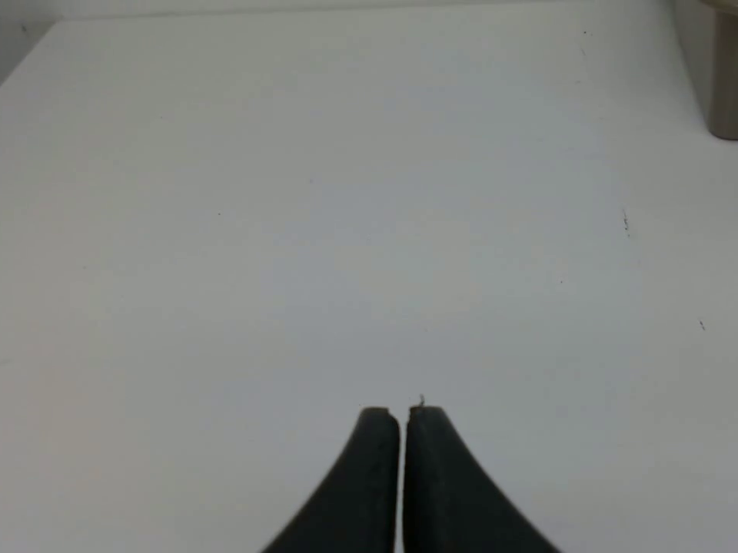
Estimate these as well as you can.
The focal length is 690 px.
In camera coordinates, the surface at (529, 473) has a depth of 0.248 m.
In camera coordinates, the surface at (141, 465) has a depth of 0.260 m.
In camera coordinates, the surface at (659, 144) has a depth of 0.385 m.
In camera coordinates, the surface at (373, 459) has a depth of 0.094 m.
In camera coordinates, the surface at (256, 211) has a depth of 0.364 m.
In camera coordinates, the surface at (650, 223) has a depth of 0.339 m.
